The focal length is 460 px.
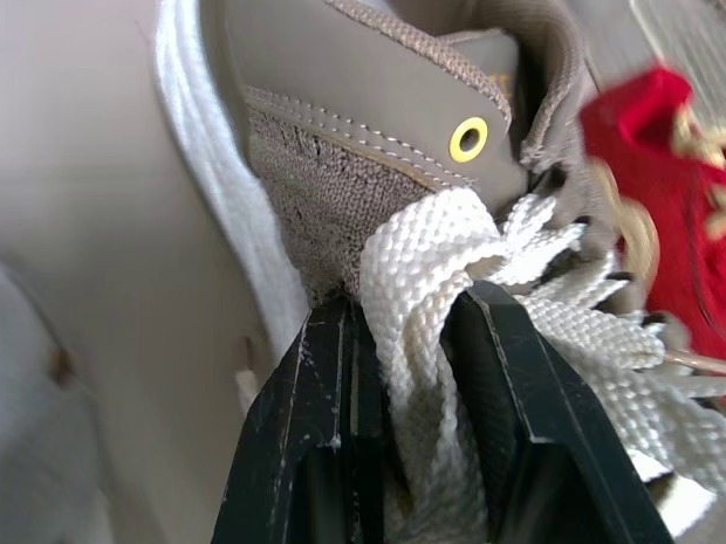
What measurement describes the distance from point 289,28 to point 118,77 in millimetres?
80

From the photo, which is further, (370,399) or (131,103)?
(131,103)

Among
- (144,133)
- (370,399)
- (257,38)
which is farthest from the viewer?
(144,133)

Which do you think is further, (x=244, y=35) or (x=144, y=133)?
(x=144, y=133)

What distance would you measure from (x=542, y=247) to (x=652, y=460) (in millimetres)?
46

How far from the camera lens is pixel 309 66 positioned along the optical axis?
8.5cm

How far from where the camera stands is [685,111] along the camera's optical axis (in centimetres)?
20.0

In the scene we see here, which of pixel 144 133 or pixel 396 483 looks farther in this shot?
pixel 144 133

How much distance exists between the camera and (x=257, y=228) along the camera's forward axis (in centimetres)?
11.4

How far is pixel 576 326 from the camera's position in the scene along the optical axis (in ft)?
0.31

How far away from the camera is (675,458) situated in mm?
69

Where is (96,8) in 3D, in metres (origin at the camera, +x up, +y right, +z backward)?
(0.084, -0.085, -0.144)

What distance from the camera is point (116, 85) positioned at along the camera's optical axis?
135mm

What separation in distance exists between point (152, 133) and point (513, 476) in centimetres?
13.1

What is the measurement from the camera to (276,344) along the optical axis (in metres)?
0.12

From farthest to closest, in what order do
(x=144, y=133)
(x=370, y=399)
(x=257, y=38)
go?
(x=144, y=133) > (x=257, y=38) > (x=370, y=399)

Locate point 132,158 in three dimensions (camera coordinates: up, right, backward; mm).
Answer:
(33, -67, -133)

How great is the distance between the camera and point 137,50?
0.14 metres

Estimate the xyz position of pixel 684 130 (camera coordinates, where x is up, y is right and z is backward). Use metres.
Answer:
(0.062, 0.140, -0.197)

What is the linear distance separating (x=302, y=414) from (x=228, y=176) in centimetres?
7.7

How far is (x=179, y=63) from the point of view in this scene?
12.5 cm

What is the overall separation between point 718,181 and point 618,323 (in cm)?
12.6
